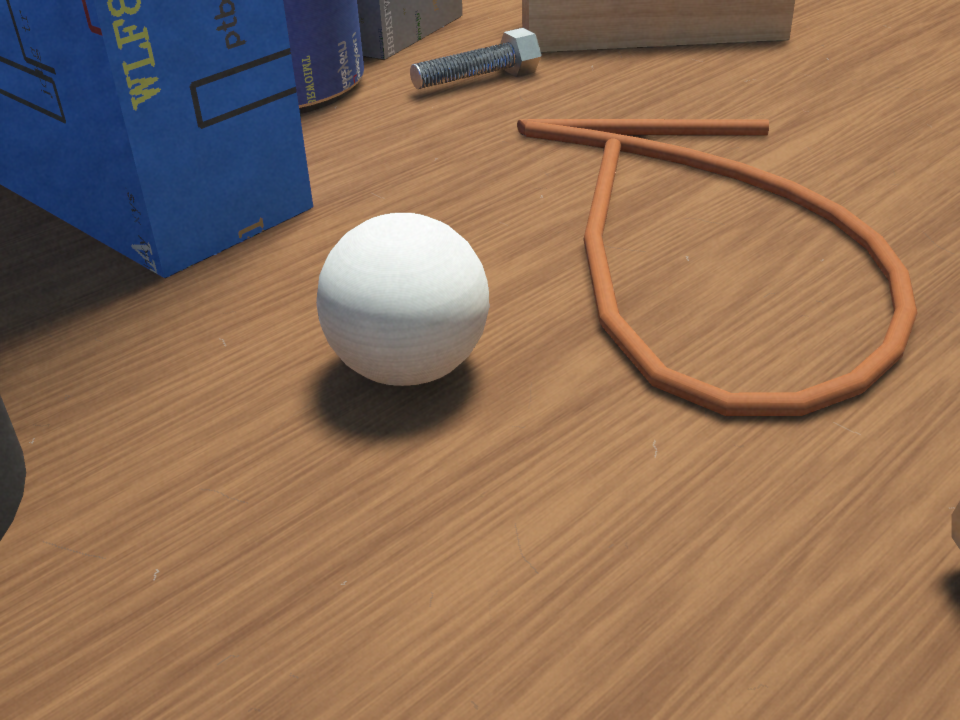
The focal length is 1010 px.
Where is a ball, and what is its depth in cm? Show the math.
Position in the image: (402, 299)
Edge pixels: (402, 213), (402, 385)
Size in the image = 385 − 213 = 172 px
Real size ≈ 3.8 cm
Depth = focal length × real size / size in the image = 1010 × 3.8 / 172 = 22.3 cm
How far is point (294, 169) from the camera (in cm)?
30.5
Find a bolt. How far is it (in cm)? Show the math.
Position in the image: (484, 61)
Edge pixels: (411, 79), (538, 47)
Size in the image = √((538 − 411)² + (79 − 47)²) = 131 px
Real size ≈ 5.3 cm
Depth = focal length × real size / size in the image = 1010 × 5.3 / 131 = 40.9 cm
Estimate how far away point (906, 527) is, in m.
0.197
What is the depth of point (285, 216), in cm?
30.9
